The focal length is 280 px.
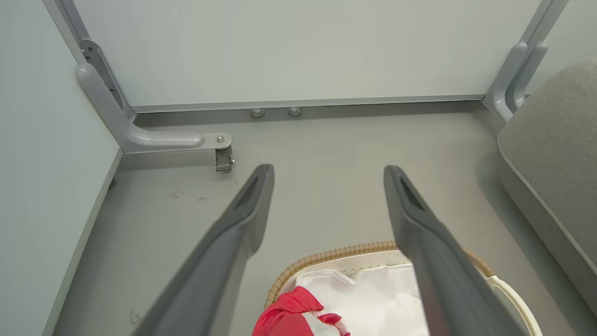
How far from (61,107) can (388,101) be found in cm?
66.0

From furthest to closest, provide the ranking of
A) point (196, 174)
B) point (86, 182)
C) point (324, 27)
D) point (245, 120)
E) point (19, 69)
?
point (245, 120)
point (196, 174)
point (324, 27)
point (86, 182)
point (19, 69)

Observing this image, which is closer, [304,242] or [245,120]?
[304,242]

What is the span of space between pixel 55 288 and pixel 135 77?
409 mm

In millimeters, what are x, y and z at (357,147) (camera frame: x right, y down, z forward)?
(152, -53, 686)

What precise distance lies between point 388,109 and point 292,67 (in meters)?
0.345

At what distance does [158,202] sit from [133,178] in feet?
0.322

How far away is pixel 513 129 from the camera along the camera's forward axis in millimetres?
496

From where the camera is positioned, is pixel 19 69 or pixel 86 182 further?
pixel 86 182

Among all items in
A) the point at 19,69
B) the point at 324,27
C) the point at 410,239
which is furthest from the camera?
the point at 324,27

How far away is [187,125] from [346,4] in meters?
0.481

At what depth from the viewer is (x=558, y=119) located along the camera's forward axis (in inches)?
15.84

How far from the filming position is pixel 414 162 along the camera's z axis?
25.76 inches

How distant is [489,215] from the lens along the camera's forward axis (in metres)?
0.558

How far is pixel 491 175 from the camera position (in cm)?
62.9

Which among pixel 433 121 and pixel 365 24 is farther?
pixel 433 121

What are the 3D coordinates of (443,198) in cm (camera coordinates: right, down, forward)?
(32.5, 6.8, 58.8)

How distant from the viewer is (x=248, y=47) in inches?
22.21

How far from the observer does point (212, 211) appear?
0.565 metres

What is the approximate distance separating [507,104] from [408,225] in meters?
0.875

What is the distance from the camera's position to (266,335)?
0.260 metres

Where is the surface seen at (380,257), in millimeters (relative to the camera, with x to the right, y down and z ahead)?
(112, 122, 367)

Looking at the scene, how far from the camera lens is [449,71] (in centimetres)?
65.6
